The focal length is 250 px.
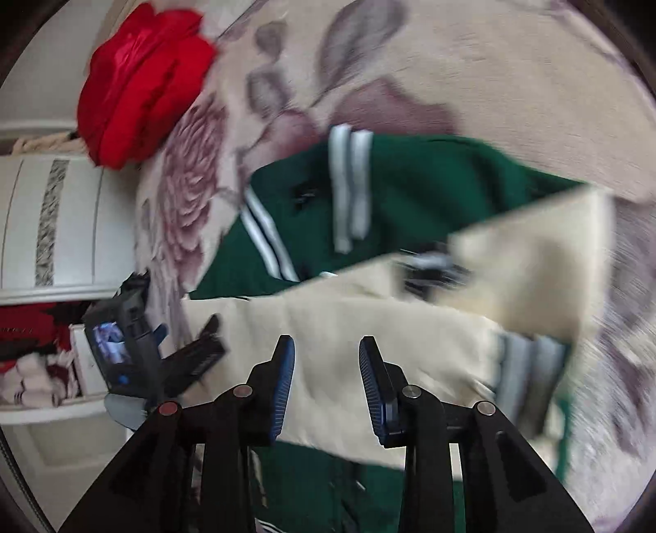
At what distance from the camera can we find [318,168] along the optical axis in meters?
0.207

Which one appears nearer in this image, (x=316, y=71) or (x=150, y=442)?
(x=150, y=442)

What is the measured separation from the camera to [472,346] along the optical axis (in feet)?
0.453

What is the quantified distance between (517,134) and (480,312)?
12.4cm

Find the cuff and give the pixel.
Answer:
[529,365]

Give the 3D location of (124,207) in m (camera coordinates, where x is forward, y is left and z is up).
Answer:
(1.173, 1.295, 0.452)

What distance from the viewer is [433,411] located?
62 millimetres

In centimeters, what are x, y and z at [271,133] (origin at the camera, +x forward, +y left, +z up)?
(25.8, 6.6, 17.0)

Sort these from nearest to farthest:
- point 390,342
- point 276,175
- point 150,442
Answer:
point 150,442 < point 390,342 < point 276,175

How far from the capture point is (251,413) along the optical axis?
68mm

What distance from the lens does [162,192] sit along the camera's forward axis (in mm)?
514

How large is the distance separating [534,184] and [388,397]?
0.155 m

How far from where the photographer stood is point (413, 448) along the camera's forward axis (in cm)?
5.2

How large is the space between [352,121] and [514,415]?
266 millimetres

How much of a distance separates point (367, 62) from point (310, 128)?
0.304 feet

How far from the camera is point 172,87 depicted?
0.432 m

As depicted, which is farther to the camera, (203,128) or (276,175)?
(203,128)

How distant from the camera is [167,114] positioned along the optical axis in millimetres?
490
